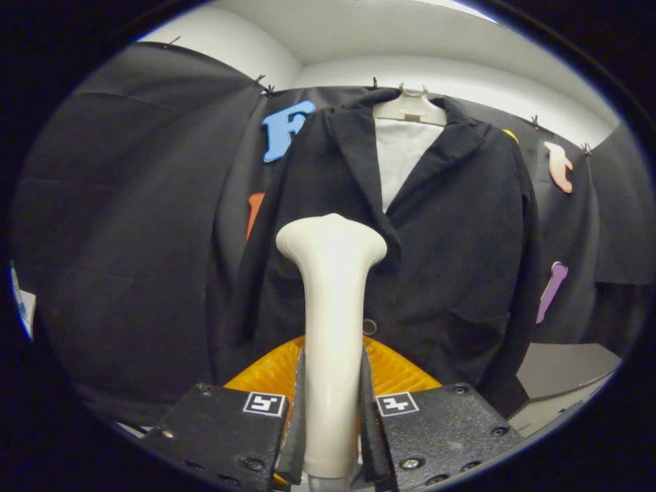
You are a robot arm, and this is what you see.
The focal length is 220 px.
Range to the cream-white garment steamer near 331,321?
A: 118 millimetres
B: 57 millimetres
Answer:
A
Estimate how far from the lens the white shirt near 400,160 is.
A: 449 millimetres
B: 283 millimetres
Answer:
B
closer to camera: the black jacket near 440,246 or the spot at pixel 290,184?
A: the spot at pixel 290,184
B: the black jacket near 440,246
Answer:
B
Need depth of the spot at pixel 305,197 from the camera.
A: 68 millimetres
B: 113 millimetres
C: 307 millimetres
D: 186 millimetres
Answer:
C
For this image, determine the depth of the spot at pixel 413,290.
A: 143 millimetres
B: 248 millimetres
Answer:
B
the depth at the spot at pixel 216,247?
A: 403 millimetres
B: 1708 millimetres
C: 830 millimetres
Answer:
C
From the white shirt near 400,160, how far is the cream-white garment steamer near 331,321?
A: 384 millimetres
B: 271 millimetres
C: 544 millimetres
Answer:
B
